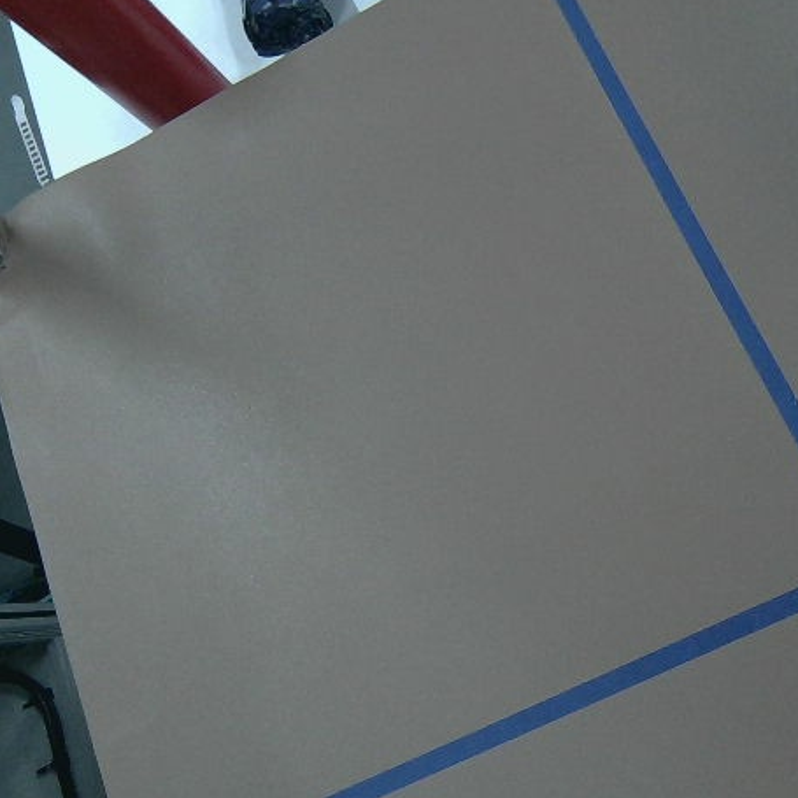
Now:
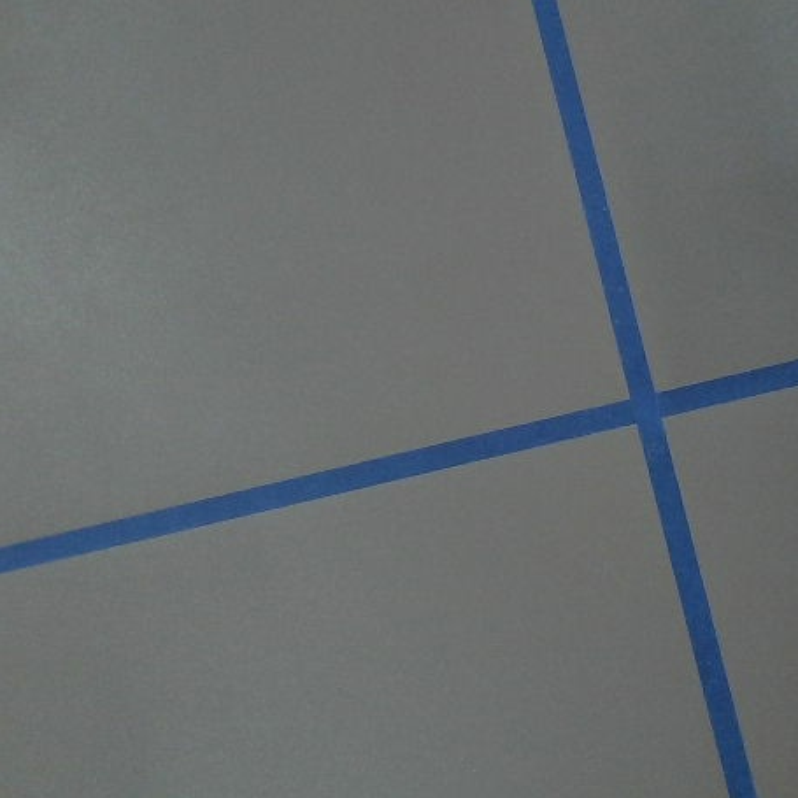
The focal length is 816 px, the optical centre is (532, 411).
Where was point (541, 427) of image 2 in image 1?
[788, 599]
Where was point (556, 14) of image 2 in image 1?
[714, 256]
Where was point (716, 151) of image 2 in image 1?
out of view
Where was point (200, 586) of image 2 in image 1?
[535, 786]
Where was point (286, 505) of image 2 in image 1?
[589, 705]
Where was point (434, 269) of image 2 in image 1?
[664, 483]
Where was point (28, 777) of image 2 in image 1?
out of view
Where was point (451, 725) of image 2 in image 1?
out of view
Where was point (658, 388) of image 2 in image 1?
out of view
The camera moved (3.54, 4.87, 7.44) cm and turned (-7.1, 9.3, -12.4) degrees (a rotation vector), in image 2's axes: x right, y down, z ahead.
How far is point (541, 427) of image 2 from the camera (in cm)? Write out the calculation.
Same point in image 1: (788, 599)
Lens distortion: small
Without the rotation = (788, 599) rotated by (7.1, -9.3, 12.4) degrees = (612, 525)
Parallax in y = 525 - 427 = 98 px
Pixels from centre = 525 - 411 = 114 px
Depth = (focal length × move down - pixels from centre × move ahead) / parallax = (816 × 4.87 - 114 × 7.44) / 98 = (3973.92 - 848.16) / 98 = 3125.76 / 98 = 31.9 cm
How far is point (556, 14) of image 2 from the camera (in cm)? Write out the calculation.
Same point in image 1: (714, 256)
Lens distortion: small
Without the rotation = (714, 256) rotated by (7.1, -9.3, 12.4) degrees = (623, 183)
Parallax in y = 183 - 14 = 169 px
Pixels from centre = 183 - 411 = -228 px
Depth = (focal length × move down - pixels from centre × move ahead) / parallax = (816 × 4.87 - (-228) × 7.44) / 169 = (3973.92 - (-1696.32)) / 169 = 5670.24 / 169 = 33.6 cm
